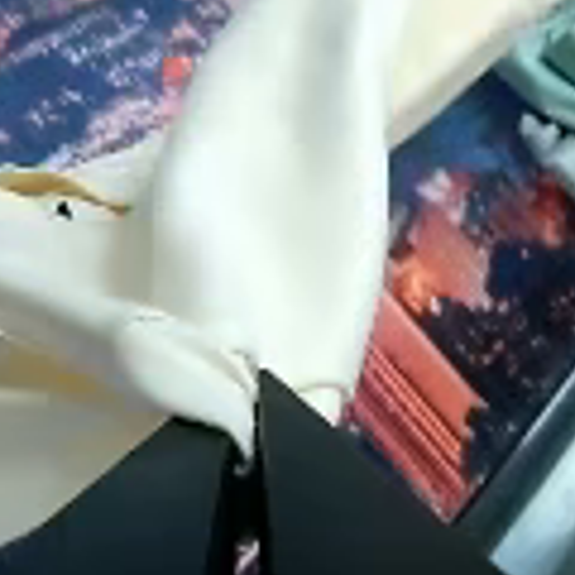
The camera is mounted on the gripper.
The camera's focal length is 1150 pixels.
1. How much distance separates the camera from the spot at (563,385)?
a) 1313 millimeters
b) 863 millimeters
b
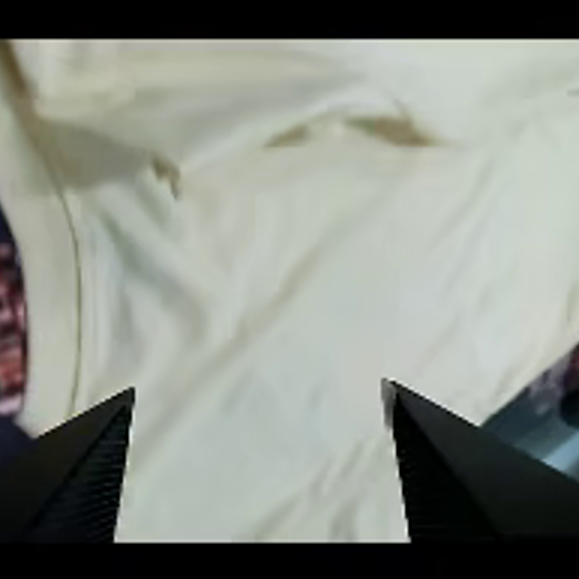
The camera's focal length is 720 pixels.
2. How much distance separates the camera from the spot at (523,67)?
a) 203 millimeters
b) 493 millimeters
c) 768 millimeters
d) 316 millimeters
b
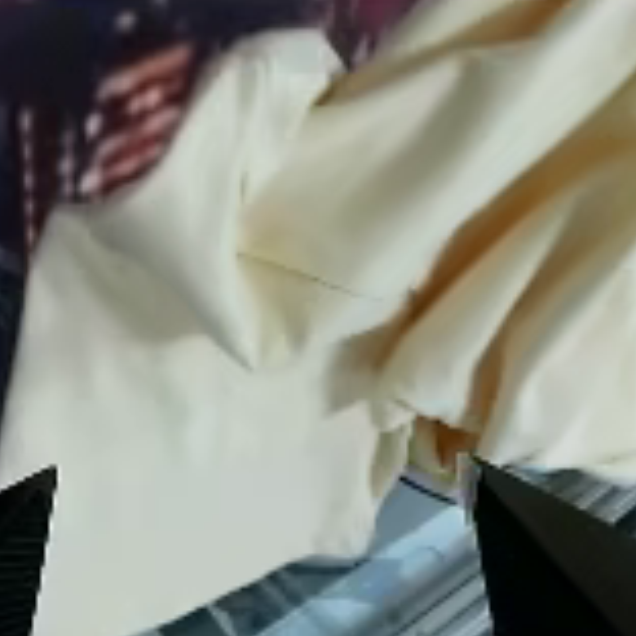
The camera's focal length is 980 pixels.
3. How much distance separates the camera from the spot at (291,621)?
a) 403 millimeters
b) 1569 millimeters
c) 204 millimeters
d) 795 millimeters
a
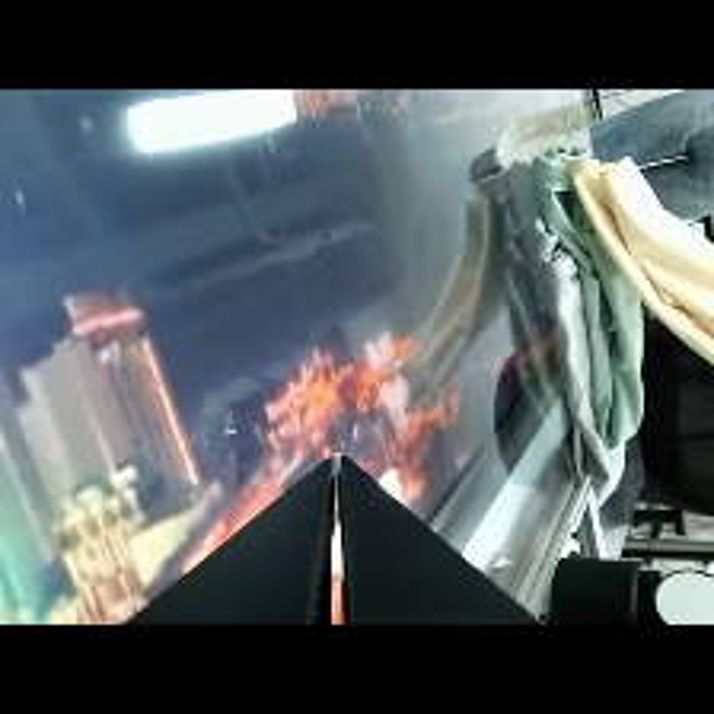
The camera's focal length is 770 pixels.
4. How much distance separates the camera from the spot at (84,336)?
a) 80 millimeters
b) 151 millimeters
c) 286 millimeters
d) 42 millimeters
c
